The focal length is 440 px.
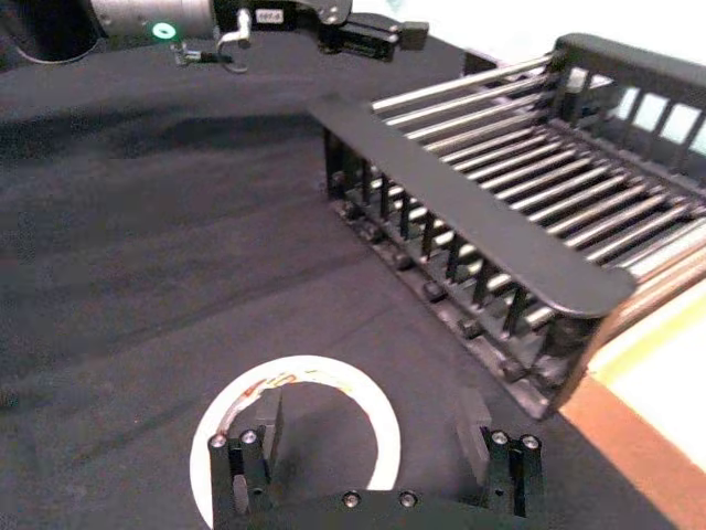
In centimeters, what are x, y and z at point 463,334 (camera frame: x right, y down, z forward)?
(5.9, 3.4, 23.6)

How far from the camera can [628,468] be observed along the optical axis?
0.187m

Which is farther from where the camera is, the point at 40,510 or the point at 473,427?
the point at 40,510

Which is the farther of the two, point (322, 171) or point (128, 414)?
point (322, 171)

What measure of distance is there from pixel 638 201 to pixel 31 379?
41.8 centimetres

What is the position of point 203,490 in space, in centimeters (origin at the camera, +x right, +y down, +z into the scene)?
(-6.5, 9.4, 18.5)

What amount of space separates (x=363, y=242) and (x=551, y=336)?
0.158m

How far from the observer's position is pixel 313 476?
193mm

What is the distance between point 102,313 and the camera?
0.273 m

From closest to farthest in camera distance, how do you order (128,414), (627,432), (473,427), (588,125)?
(473,427) < (627,432) < (128,414) < (588,125)

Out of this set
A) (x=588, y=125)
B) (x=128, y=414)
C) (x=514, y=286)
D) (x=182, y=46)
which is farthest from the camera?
(x=588, y=125)

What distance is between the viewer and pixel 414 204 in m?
0.323

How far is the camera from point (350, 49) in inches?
12.23

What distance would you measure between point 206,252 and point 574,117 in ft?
1.078

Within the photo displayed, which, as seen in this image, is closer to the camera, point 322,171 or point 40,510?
point 40,510

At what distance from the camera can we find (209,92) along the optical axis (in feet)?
1.777

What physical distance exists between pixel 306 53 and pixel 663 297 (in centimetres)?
58.7

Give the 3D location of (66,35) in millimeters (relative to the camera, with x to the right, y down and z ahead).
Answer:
(-208, -170, 310)

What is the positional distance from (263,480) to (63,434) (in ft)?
0.444

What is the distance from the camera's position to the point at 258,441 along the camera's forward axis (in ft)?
0.500

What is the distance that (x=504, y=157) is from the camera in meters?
0.378

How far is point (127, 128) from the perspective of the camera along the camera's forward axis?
47.4 centimetres

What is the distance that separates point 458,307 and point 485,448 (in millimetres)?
110
